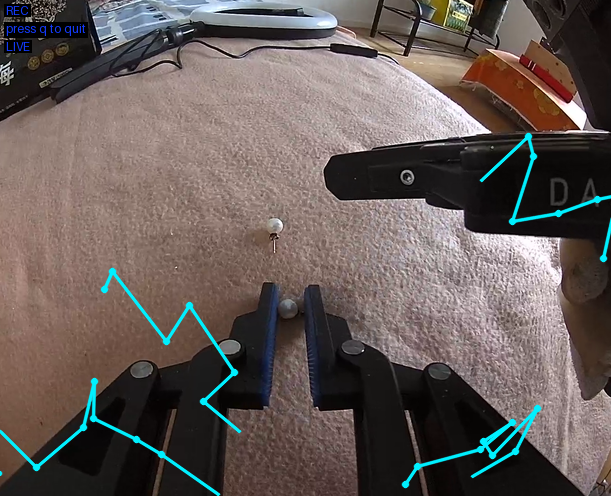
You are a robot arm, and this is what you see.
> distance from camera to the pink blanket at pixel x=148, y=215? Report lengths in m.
0.137 m.
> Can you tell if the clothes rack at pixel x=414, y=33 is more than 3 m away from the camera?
No.
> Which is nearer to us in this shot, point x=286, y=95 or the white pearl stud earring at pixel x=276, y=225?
The white pearl stud earring at pixel x=276, y=225.
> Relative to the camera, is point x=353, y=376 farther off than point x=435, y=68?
No.
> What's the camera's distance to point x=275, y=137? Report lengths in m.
0.186 m.
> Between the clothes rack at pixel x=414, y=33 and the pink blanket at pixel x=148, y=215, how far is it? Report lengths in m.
1.748 m.
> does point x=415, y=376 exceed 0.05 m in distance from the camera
Yes.
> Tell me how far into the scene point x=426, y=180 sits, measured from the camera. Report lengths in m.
0.086 m.
